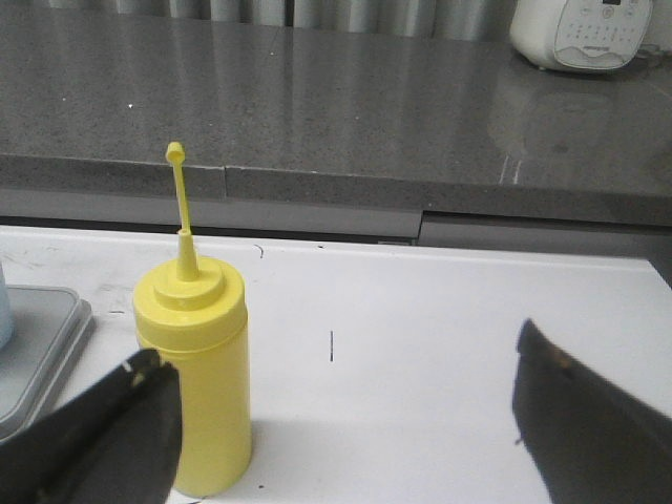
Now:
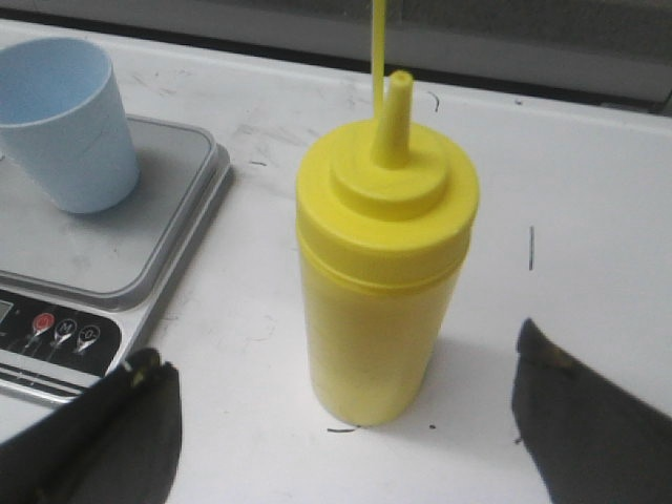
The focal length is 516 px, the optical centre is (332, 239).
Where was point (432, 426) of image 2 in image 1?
[261, 486]
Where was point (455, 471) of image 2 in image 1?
out of view
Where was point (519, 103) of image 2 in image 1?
[321, 247]
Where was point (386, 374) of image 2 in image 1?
[213, 431]
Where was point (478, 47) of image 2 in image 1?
[284, 211]
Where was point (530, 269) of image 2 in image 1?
[331, 361]
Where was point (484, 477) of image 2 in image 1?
out of view
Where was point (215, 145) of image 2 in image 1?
[79, 300]
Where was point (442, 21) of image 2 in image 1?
[255, 196]
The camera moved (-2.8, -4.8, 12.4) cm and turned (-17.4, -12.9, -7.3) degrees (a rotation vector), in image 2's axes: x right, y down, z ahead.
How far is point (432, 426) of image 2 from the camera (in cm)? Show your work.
Same point in image 1: (261, 486)
Lens distortion: small
Without the rotation = (261, 486) rotated by (17.4, 12.9, 7.3) degrees = (361, 309)
Disparity in y = 309 - 426 = -117 px
Pixels from centre = 309 - 239 = 70 px
Depth = (focal length * move down - pixels from centre * move ahead) / disparity = (516 * (-4.8) - 70 * 12.4) / (-117) = (-2476.8 - 868) / (-117) = -3344.8 / (-117) = 28.6 cm
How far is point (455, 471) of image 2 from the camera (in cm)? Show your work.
Same point in image 1: out of view, so can't triangulate
Depth: about 26.7 cm
